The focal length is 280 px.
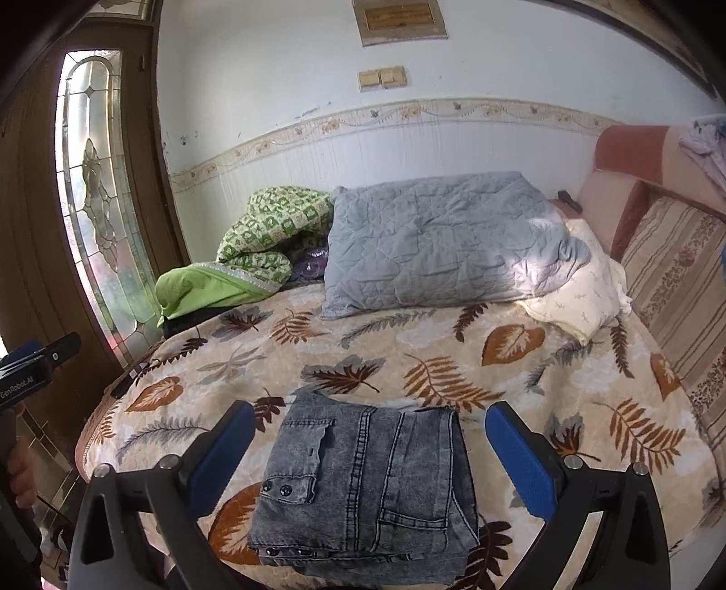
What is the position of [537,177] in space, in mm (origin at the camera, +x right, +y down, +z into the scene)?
(632, -535, 802)

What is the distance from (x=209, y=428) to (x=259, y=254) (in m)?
0.533

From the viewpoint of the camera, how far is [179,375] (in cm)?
52.7

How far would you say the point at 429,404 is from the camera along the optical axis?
0.390 meters

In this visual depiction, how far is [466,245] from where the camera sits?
571 millimetres

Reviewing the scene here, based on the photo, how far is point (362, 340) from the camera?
0.575 m

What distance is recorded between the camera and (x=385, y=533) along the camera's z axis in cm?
20.1

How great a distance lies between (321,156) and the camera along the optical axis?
3.020 ft

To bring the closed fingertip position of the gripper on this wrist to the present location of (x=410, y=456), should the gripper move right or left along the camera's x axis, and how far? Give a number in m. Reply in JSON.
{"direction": "right", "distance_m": 0.045}

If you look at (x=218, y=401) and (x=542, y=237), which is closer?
(x=218, y=401)

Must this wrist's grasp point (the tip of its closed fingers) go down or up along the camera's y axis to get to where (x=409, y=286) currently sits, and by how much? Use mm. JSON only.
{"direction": "up", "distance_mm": 111}

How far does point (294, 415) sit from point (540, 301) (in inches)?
21.75

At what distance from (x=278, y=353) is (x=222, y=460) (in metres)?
0.500

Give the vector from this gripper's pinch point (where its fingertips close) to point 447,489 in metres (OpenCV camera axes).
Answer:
(0.080, 0.136, 0.110)

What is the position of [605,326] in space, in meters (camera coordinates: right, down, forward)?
(0.529, 0.013, 0.454)

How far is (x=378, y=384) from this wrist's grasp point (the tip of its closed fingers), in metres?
0.330

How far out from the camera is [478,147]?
80.3cm

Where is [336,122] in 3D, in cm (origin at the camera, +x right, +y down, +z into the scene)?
(-11.9, -73.7, 84.3)

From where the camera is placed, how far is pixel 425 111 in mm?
772

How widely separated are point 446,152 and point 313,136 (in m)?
0.501

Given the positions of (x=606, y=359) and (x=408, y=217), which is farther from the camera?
(x=408, y=217)

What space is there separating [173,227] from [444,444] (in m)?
1.384

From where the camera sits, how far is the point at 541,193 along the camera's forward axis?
62.6cm

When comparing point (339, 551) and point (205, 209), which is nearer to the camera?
point (339, 551)

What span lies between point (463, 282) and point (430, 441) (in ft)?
1.258

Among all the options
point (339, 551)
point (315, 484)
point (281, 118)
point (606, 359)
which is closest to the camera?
point (339, 551)

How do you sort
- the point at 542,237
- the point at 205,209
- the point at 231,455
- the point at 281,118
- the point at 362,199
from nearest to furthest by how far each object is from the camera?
1. the point at 231,455
2. the point at 542,237
3. the point at 362,199
4. the point at 281,118
5. the point at 205,209
